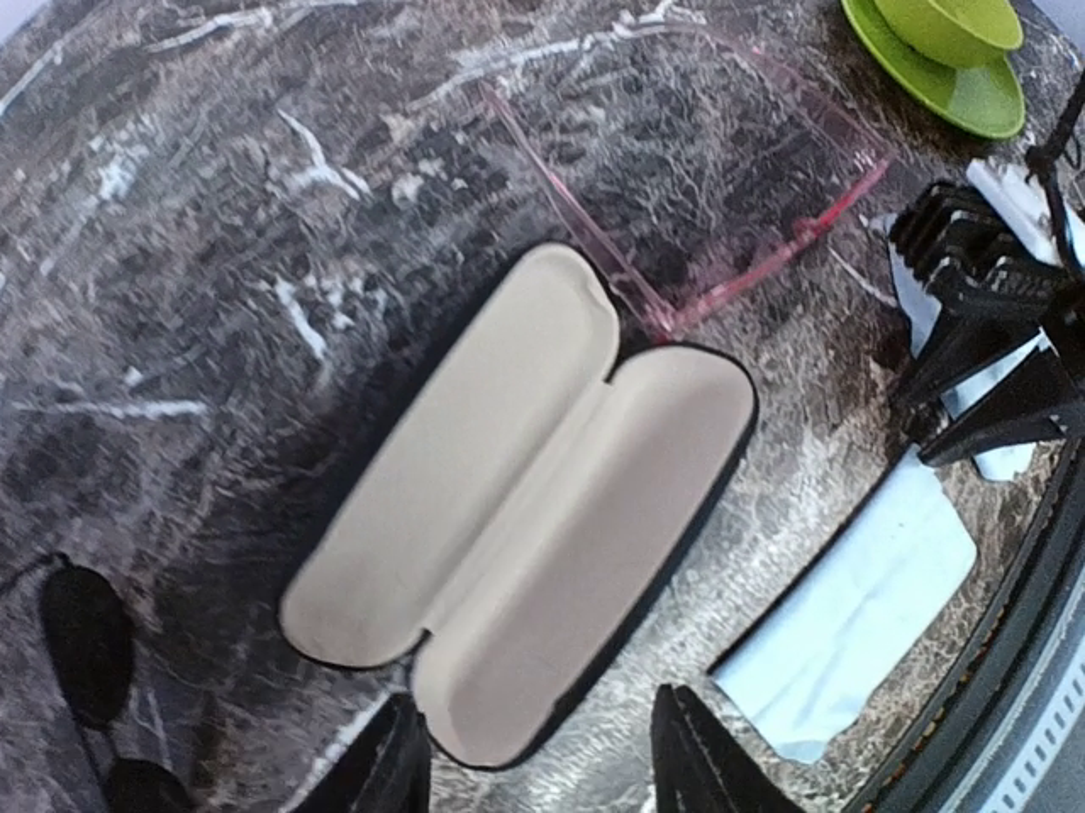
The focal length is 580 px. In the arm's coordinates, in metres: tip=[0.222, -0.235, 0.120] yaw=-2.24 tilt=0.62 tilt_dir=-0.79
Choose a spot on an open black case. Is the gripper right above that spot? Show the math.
Open black case: pixel (511, 508)
Where the gripper would land: (516, 629)
Gap right in the image ~ -0.001 m
Gap up in the image ~ 0.040 m
Image right, in the arm's axes = (cos(yaw), sin(yaw)) = (cos(-2.24), sin(-2.24)) = (-0.620, -0.784)
Image up, in the arm's axes = (-sin(yaw), cos(yaw)) = (0.784, -0.620)
Move = gap right * image right + gap up * image up = -0.001 * (-0.620, -0.784) + 0.040 * (0.784, -0.620) = (0.032, -0.024) m
Goal = tip + move = (0.222, -0.235) + (0.032, -0.024) = (0.254, -0.259) m
Length of the move = sqrt(0.032**2 + (-0.024)**2) = 0.040 m
Lined up (within 0.02 m)? 0.040 >= 0.02, so no
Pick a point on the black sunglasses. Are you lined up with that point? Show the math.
Black sunglasses: pixel (87, 644)
Where the gripper would land: (516, 629)
Gap right in the image ~ -0.188 m
Gap up in the image ~ -0.025 m
Image right, in the arm's axes = (cos(yaw), sin(yaw)) = (cos(-2.24), sin(-2.24)) = (-0.620, -0.784)
Image up, in the arm's axes = (-sin(yaw), cos(yaw)) = (0.784, -0.620)
Move = gap right * image right + gap up * image up = -0.188 * (-0.620, -0.784) + (-0.025) * (0.784, -0.620) = (0.097, 0.163) m
Goal = tip + move = (0.222, -0.235) + (0.097, 0.163) = (0.319, -0.072) m
Length of the move = sqrt(0.097**2 + 0.163**2) = 0.190 m
Lined up (within 0.02 m)? 0.190 >= 0.02, so no
